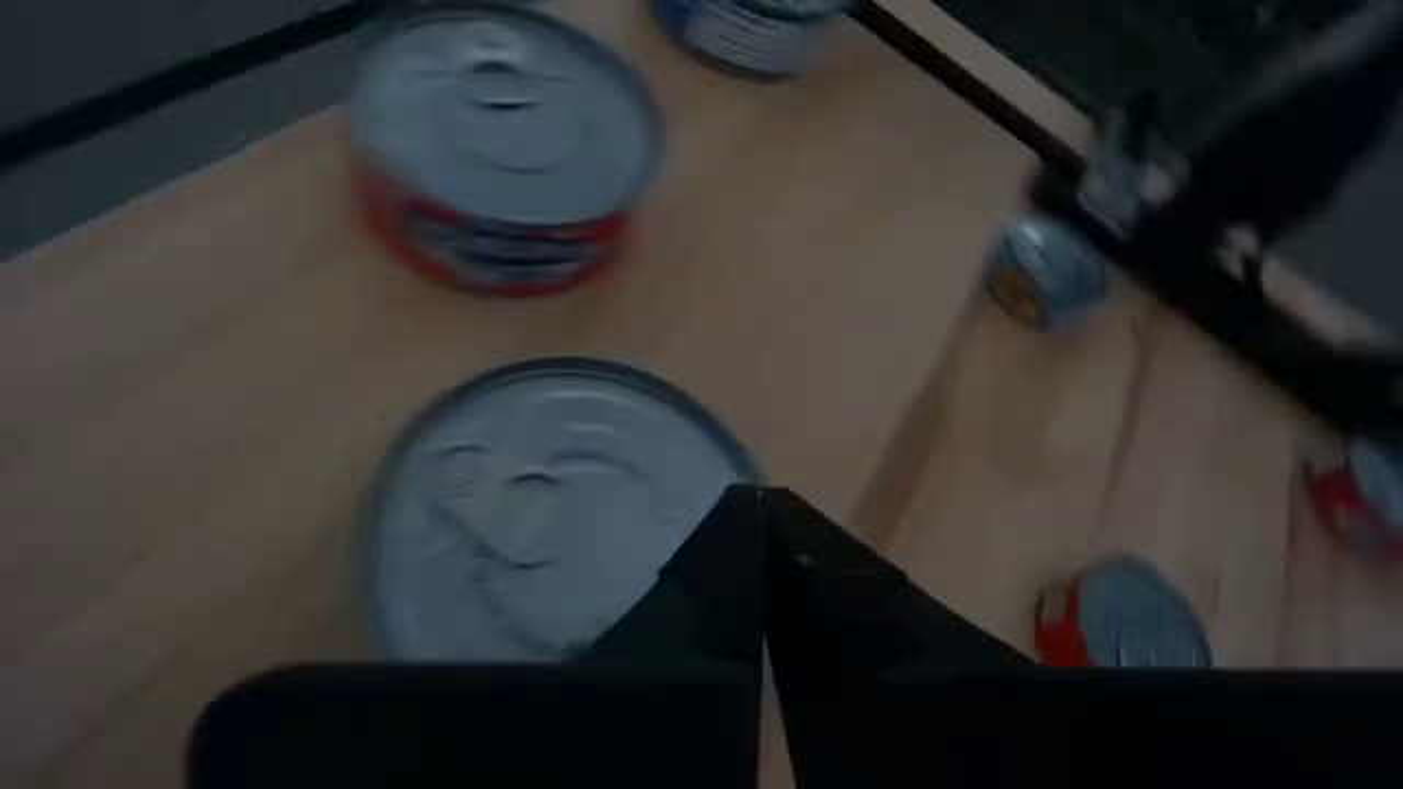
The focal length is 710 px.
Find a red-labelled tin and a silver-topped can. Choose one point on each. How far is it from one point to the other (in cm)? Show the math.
Red-labelled tin: at (1355, 478), depth ≈ 50.3 cm
Silver-topped can: at (557, 472), depth ≈ 14.1 cm
Difference across the image ≈ 49.6 cm
Depth difference = 50.3 − 14.1 = 36.2 cm
Distance = √(difference across the image² + depth difference²) = √(49.6² + 36.2²) = 61.4 cm
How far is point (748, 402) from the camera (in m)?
0.211
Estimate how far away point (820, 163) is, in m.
0.279
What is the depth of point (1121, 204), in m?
0.590
